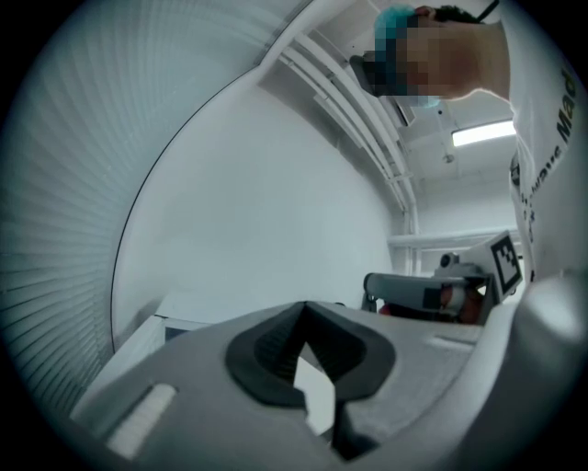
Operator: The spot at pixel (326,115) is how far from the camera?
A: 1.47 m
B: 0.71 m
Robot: A: 1.47 m
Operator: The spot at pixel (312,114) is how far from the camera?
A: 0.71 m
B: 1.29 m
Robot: B: 1.29 m
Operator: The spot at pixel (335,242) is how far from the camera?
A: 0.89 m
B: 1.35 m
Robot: B: 1.35 m
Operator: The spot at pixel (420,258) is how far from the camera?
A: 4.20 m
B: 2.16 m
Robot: B: 2.16 m
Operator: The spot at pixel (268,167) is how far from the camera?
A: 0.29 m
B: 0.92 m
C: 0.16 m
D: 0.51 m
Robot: B: 0.92 m
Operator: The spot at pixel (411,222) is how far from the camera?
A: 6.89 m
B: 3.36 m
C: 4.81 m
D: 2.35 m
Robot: D: 2.35 m
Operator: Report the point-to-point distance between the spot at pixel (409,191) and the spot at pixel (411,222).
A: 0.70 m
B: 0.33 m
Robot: A: 0.70 m
